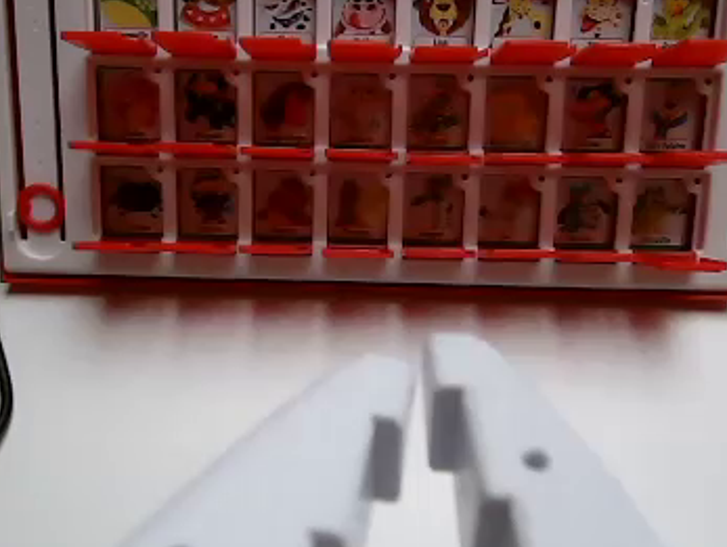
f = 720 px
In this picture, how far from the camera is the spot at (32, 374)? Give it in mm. 282 mm
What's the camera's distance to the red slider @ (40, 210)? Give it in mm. 293 mm
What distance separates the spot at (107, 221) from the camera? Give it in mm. 298 mm
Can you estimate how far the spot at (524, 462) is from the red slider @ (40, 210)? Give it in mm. 263 mm
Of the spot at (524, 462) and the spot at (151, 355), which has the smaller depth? The spot at (524, 462)
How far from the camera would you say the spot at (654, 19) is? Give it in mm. 293 mm
